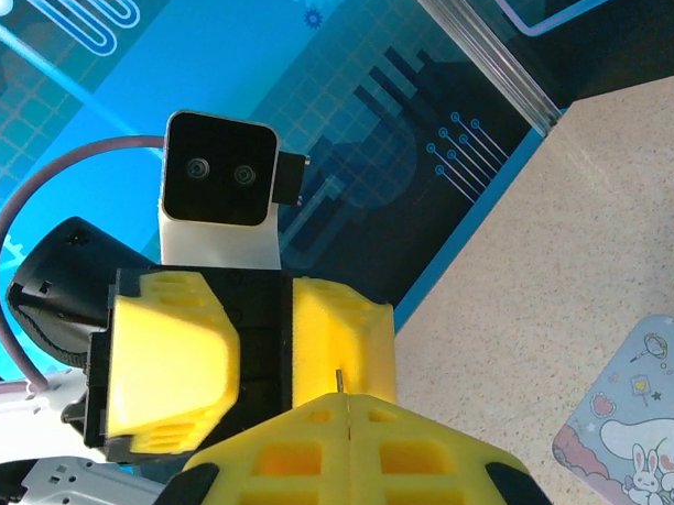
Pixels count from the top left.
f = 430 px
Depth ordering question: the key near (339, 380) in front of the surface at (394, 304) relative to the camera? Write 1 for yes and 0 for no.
1
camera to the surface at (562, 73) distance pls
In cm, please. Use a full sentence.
The surface at (562, 73) lies at roughly 71.9 cm from the camera.
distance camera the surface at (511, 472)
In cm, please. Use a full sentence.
The range from the camera to the surface at (511, 472) is 6.0 cm.
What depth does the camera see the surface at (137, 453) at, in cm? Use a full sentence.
The surface at (137, 453) appears at a camera distance of 12.1 cm.
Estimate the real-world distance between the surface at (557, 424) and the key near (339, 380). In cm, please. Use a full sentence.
The distance of the surface at (557, 424) from the key near (339, 380) is about 36.9 cm.
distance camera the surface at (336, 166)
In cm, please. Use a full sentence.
Seen from the camera, the surface at (336, 166) lies at a depth of 74.8 cm.
